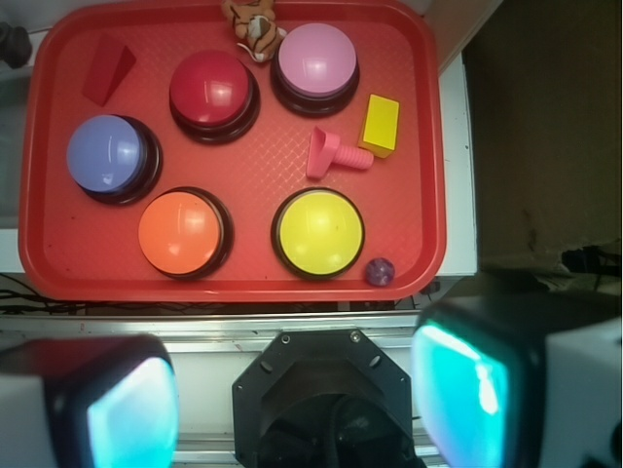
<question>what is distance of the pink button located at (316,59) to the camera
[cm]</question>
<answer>28.5 centimeters.</answer>
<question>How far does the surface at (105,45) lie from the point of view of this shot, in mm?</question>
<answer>307 millimeters.</answer>
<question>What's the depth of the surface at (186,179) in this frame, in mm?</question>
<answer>311 millimeters.</answer>
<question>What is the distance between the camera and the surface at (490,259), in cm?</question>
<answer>36.9 centimeters.</answer>
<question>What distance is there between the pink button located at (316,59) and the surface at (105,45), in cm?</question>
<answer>21.7 centimeters.</answer>
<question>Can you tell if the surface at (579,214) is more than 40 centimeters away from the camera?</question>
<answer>No.</answer>
